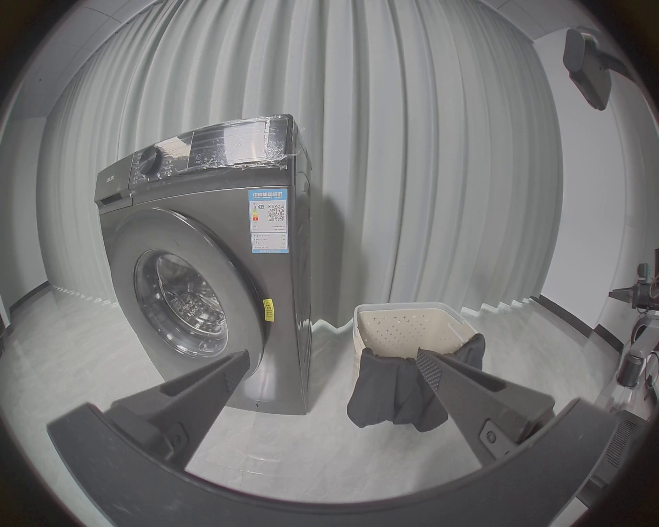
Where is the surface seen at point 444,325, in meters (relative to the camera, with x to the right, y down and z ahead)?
(0.451, 0.240, 0.599)

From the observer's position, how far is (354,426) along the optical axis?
48.8cm

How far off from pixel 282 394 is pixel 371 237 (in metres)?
0.79

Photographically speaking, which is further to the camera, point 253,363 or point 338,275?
point 338,275

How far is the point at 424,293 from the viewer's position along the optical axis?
3.398 feet

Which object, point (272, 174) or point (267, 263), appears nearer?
point (272, 174)

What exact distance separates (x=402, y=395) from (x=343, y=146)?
94.0 cm

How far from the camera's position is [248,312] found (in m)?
0.31

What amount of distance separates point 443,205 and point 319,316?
95.9cm

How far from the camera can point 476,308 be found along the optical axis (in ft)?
3.55

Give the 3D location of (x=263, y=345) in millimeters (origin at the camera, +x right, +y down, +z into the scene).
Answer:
(-134, 167, 332)

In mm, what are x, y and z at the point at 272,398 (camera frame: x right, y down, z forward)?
(-178, 426, 467)

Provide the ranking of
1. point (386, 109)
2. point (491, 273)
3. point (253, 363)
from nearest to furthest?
1. point (253, 363)
2. point (386, 109)
3. point (491, 273)

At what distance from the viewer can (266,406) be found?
487 mm

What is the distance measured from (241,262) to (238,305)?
80 mm

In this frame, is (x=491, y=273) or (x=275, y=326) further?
(x=491, y=273)

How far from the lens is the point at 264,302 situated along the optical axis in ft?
1.14

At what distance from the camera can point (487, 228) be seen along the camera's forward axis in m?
0.93

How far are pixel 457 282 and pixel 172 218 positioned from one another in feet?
4.48

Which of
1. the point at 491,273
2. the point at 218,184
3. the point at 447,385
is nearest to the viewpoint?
the point at 447,385

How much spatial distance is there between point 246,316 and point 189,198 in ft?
0.82

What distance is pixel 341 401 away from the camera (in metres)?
0.58

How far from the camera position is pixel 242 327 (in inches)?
12.88
